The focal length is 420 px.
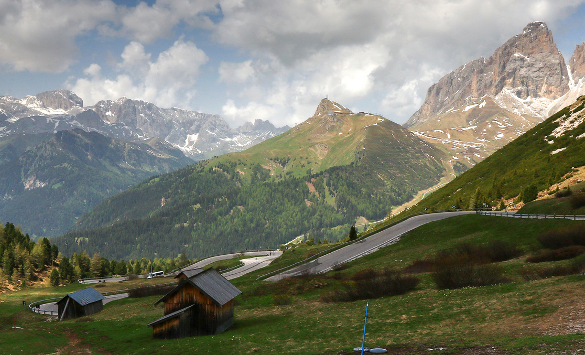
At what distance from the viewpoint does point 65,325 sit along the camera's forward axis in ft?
232

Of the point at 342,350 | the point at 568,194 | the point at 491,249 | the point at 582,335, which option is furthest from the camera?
the point at 568,194

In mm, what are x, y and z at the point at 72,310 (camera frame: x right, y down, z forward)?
(-37327, 23085, 78402)

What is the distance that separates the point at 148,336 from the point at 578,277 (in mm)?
46105

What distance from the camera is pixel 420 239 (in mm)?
76880

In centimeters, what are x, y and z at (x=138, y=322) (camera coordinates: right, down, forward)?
(-2079, 2009, 6156)

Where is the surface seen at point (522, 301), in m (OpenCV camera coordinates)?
(18.14, 9.77, 30.83)

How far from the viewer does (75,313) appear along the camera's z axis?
7840 centimetres

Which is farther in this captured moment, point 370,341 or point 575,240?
point 575,240

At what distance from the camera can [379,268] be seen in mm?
63551

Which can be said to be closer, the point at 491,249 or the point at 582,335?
the point at 582,335

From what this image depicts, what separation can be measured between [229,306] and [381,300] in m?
17.9

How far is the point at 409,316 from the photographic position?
35030 mm

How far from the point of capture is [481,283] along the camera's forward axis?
4076cm

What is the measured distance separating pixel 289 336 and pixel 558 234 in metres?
34.9

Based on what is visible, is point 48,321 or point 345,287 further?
point 48,321

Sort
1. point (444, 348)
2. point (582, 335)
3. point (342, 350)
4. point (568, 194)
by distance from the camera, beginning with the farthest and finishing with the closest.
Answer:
point (568, 194)
point (342, 350)
point (444, 348)
point (582, 335)

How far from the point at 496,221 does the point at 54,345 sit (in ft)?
217

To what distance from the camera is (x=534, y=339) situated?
2226 centimetres

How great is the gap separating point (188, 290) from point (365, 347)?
1056 inches

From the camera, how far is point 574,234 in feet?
151

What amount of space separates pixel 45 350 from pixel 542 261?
57.3m

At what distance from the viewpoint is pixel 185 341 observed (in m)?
45.8
